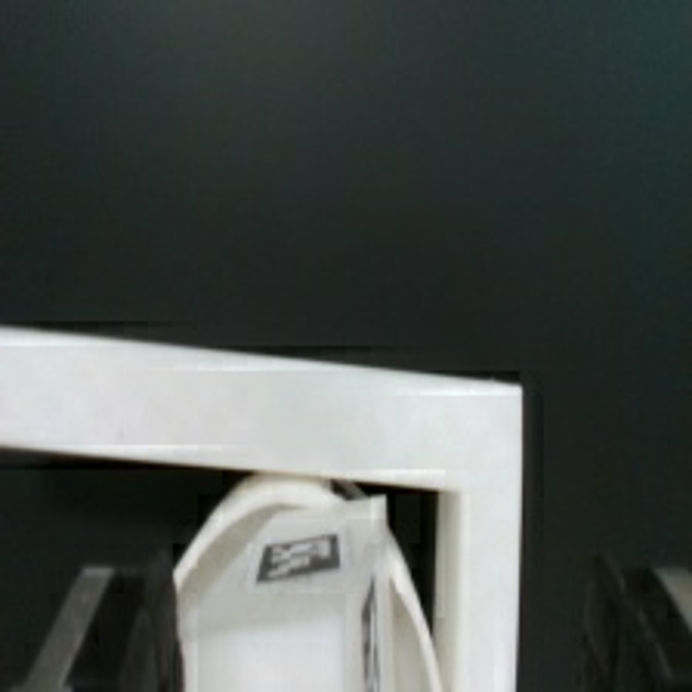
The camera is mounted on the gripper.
### Compare the depth of point [57, 347] and point [393, 279]; which is closer to the camera? Tell me briefly.
The nearer one is point [57, 347].

### Depth reading at point [446, 177]? Tell me briefly.
I'd estimate 0.188 meters.

### I'd like the distance from the camera to point [412, 205]. Tell me briefly.
It's about 0.187 meters away.

### I'd like the distance from the camera to point [446, 186]. Tell me briefly.
Around 0.188 meters.

### Estimate depth: point [430, 514]. Tell me briefly.
Maybe 0.187 meters.

### How much distance lies between point [57, 347] and point [446, 177], point to point? Tell me briefly.
About 0.137 meters.

